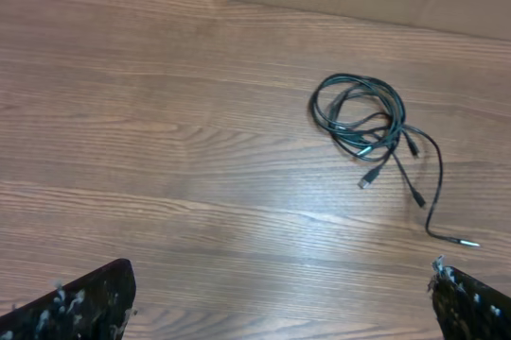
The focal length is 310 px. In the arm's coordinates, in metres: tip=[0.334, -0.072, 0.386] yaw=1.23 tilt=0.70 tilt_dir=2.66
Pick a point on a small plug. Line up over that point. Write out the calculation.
Small plug: at (373, 174)
Going straight down, the gripper lands at: (257, 250)
Gap right in the picture ≈ 0.189 m
Gap up in the picture ≈ 0.125 m
Picture right, in the arm's axes = (cos(yaw), sin(yaw)) = (cos(1.23), sin(1.23)) = (0.334, 0.942)
Picture up, in the arm's axes = (-sin(yaw), cos(yaw)) = (-0.942, 0.334)
Move = gap right × picture right + gap up × picture up = 0.189 × (0.334, 0.942) + 0.125 × (-0.942, 0.334) = (-0.055, 0.220) m
New position = tip + move = (0.334, -0.072) + (-0.055, 0.220) = (0.279, 0.148) m
Distance to move = √((-0.055)² + 0.220²) = 0.227 m
Already lined up (within 0.02 m)? 0.227 ≥ 0.02, so no
